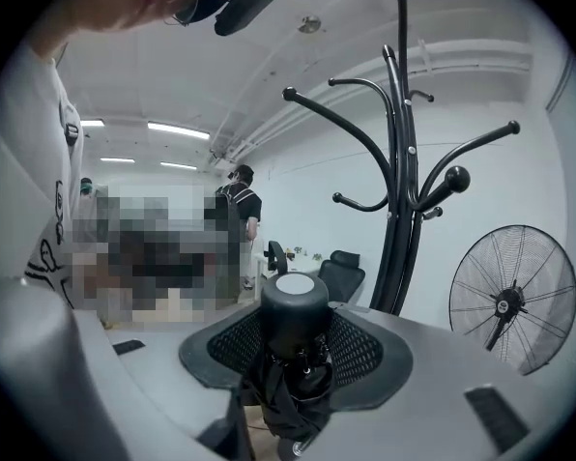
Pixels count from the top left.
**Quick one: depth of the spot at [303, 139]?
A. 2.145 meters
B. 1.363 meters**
A

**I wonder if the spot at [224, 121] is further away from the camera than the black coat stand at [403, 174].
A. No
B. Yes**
B

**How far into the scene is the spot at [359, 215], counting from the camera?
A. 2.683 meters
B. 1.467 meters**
B

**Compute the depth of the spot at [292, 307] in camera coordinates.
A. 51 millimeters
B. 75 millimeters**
B

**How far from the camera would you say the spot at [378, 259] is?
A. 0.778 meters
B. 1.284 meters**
B

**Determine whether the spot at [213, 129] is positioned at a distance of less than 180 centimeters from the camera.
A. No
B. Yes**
A

